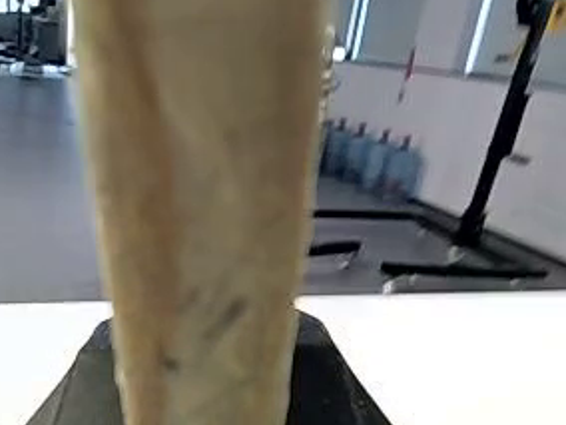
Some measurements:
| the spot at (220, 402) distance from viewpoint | 5.3 cm |
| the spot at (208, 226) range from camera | 4.5 cm |
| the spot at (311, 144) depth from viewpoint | 4.5 cm |
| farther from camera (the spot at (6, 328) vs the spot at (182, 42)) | the spot at (6, 328) |
